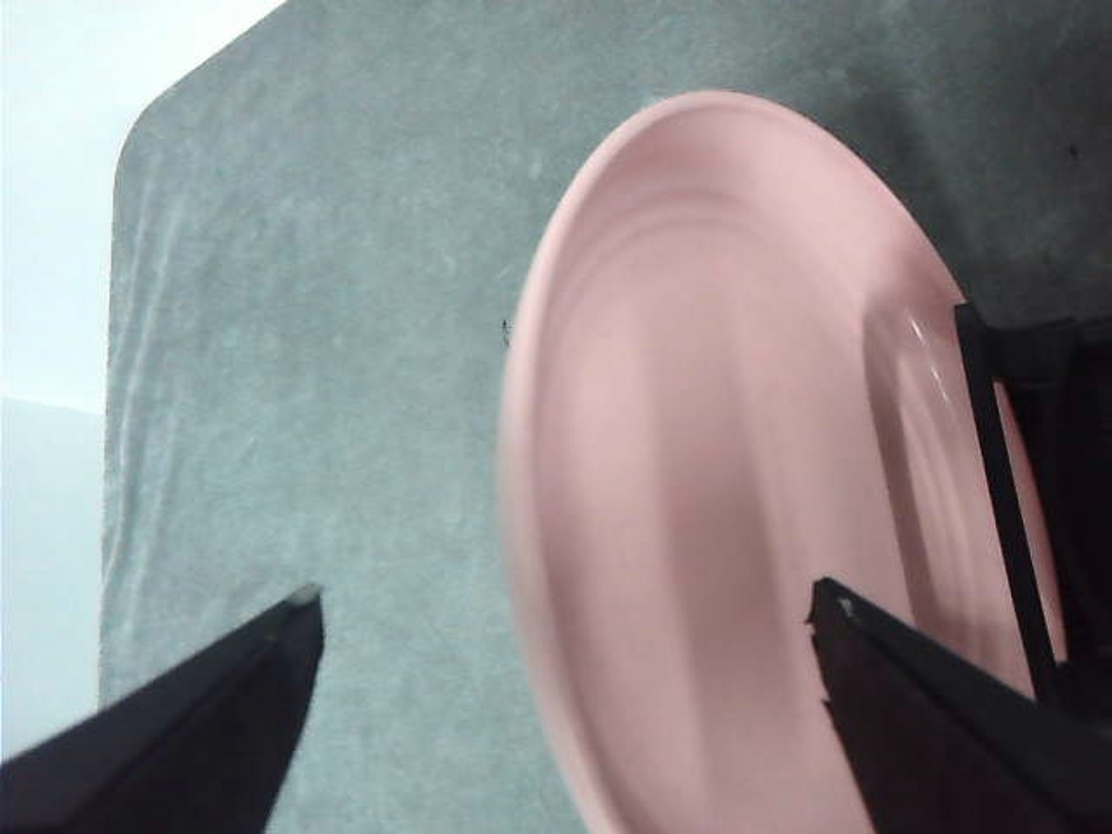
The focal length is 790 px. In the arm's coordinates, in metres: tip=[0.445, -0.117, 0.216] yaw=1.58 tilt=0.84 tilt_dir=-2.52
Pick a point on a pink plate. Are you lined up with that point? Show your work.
Pink plate: at (739, 421)
Where the gripper would land if lowered straight down: (738, 623)
Offset right in the picture ≈ 0.000 m
Offset up in the picture ≈ 0.050 m
Picture right, in the arm's axes = (cos(yaw), sin(yaw)) = (cos(1.58), sin(1.58)) = (-0.009, 1.000)
Picture up, in the arm's axes = (-sin(yaw), cos(yaw)) = (-1.000, -0.009)
Move = offset right · picture right + offset up · picture up = 0.000 · (-0.009, 1.000) + 0.050 · (-1.000, -0.009) = (-0.050, 0.000) m
Goal = tip + move = (0.445, -0.117) + (-0.050, 0.000) = (0.395, -0.117) m
Distance to move = √((-0.050)² + 0.000²) = 0.050 m
Lined up (within 0.02 m)? 0.050 ≥ 0.02, so no
